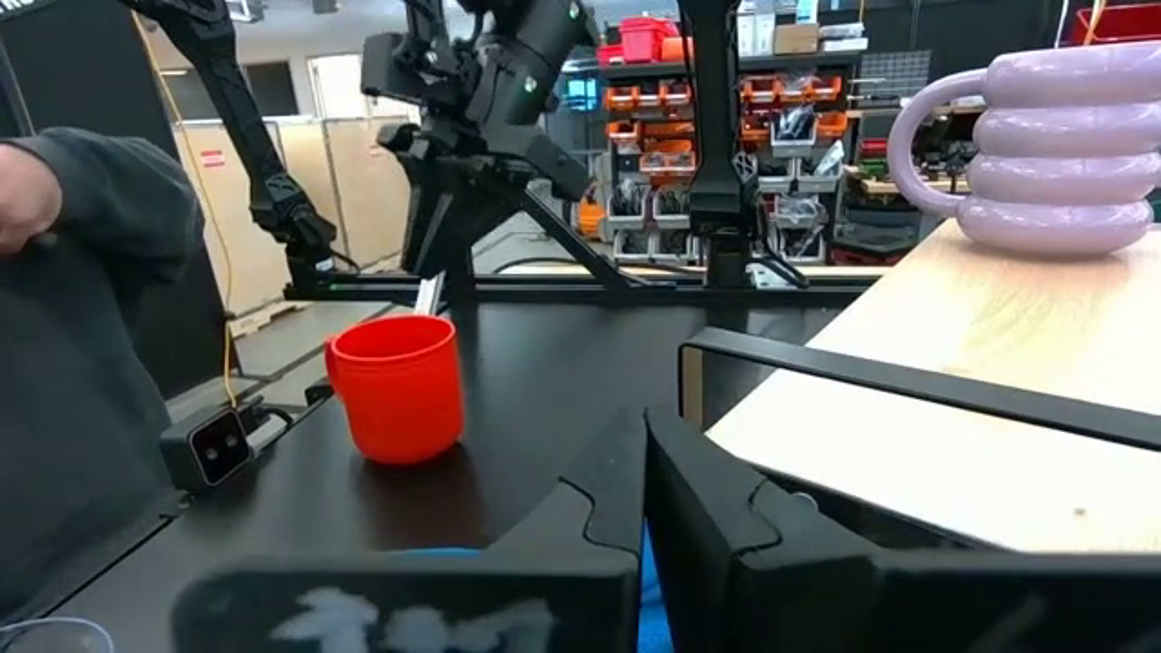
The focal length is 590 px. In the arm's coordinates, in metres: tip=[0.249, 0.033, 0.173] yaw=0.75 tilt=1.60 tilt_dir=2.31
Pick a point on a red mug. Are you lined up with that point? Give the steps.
Red mug: at (392, 361)
Where the gripper would land if lowered straight down: (642, 575)
Offset right in the image ≈ -0.140 m
Offset up in the image ≈ 0.263 m
Image right, in the arm's axes = (cos(yaw), sin(yaw)) = (cos(0.75), sin(0.75)) = (0.732, 0.682)
Image up, in the arm's axes = (-sin(yaw), cos(yaw)) = (-0.682, 0.732)
Move = offset right * image right + offset up * image up = -0.140 * (0.732, 0.682) + 0.263 * (-0.682, 0.732) = (-0.282, 0.097) m
Goal = tip + move = (0.249, 0.033) + (-0.282, 0.097) = (-0.033, 0.130) m
Length of the move = sqrt((-0.282)^2 + 0.097^2) = 0.298 m
Lined up (within 0.02 m)? 0.298 >= 0.02, so no
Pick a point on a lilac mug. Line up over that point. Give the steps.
Lilac mug: at (1065, 165)
Where the gripper would land if lowered straight down: (642, 575)
Offset right in the image ≈ 0.242 m
Offset up in the image ≈ 0.212 m
Image right, in the arm's axes = (cos(yaw), sin(yaw)) = (cos(0.75), sin(0.75)) = (0.732, 0.682)
Image up, in the arm's axes = (-sin(yaw), cos(yaw)) = (-0.682, 0.732)
Move = offset right * image right + offset up * image up = 0.242 * (0.732, 0.682) + 0.212 * (-0.682, 0.732) = (0.033, 0.320) m
Goal = tip + move = (0.249, 0.033) + (0.033, 0.320) = (0.282, 0.353) m
Length of the move = sqrt(0.033^2 + 0.320^2) = 0.322 m
Lined up before moving (within 0.02 m)? 0.322 >= 0.02, so no
